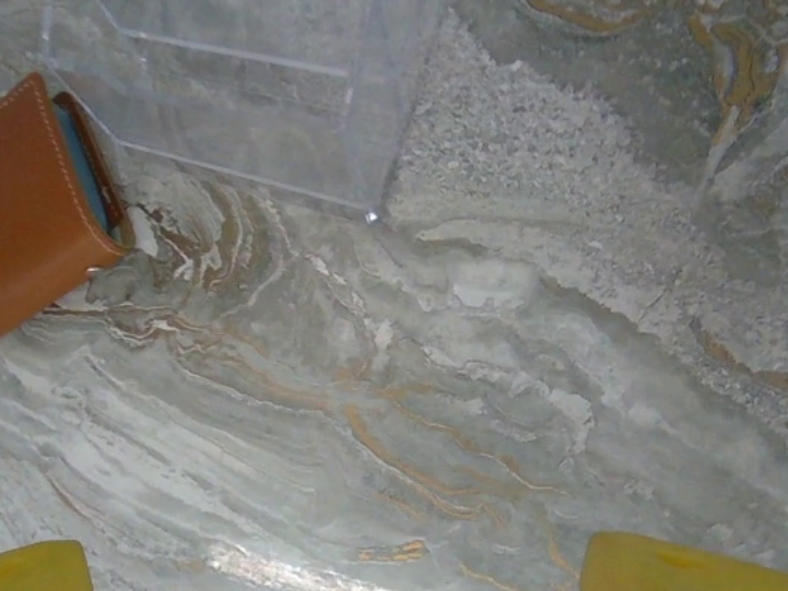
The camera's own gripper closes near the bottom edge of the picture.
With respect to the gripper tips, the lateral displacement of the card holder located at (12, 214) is 0.116 m to the left.
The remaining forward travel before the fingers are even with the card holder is 0.143 m.
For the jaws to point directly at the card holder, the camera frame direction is up.
